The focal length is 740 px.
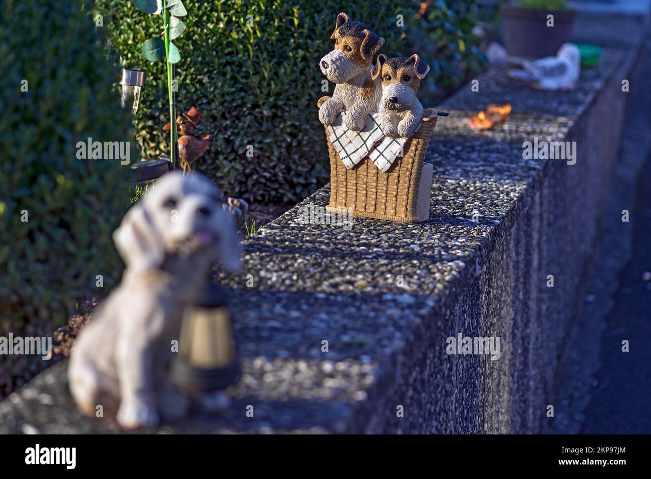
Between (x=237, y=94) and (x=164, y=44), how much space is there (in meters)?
0.54

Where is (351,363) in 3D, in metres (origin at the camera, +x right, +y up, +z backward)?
(0.07, -0.31, -1.85)

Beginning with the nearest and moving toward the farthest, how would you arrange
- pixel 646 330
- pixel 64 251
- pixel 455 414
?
1. pixel 64 251
2. pixel 455 414
3. pixel 646 330

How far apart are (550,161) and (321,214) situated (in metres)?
1.63

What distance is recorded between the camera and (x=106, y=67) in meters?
2.29

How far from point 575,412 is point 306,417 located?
3.30m

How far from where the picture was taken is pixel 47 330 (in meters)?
2.24

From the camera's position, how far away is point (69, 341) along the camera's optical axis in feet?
8.58

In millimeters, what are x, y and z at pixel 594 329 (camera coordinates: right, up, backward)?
(1953, -652, -5406)

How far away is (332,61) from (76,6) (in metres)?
0.92

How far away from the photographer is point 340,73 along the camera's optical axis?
9.11ft

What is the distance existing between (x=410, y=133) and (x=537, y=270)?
1.48 metres

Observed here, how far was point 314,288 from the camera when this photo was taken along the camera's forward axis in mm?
2289

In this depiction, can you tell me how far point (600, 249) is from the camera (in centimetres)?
688

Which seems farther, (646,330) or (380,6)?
(646,330)

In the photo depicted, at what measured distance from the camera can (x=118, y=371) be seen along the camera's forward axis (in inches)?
61.1

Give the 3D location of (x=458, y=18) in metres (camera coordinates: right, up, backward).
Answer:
(1.07, 1.77, -5.95)

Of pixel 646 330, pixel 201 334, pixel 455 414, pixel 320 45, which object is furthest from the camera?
pixel 646 330

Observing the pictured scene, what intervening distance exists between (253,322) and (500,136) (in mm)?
2797

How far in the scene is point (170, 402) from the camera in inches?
62.6

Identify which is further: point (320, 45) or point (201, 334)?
point (320, 45)

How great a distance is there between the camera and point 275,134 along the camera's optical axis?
400 centimetres

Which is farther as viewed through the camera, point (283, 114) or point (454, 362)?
point (283, 114)
